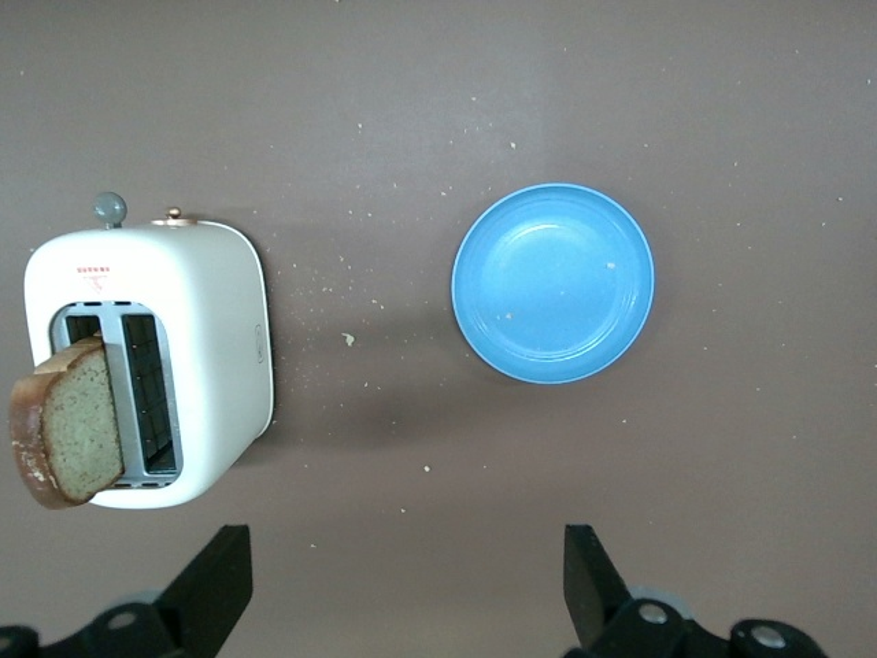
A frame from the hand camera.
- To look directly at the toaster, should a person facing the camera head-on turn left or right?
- right
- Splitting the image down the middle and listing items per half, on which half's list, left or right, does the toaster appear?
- left
